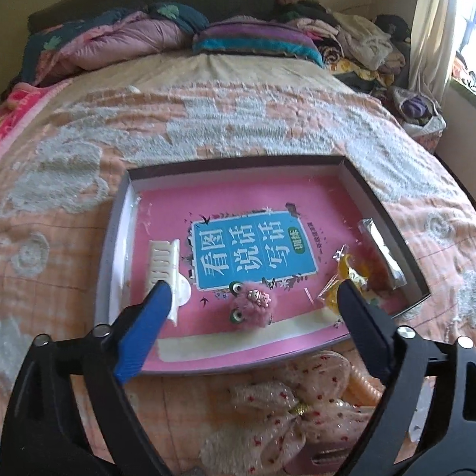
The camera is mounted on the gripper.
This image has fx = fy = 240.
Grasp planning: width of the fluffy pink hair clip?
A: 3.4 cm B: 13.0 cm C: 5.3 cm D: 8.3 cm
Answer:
A
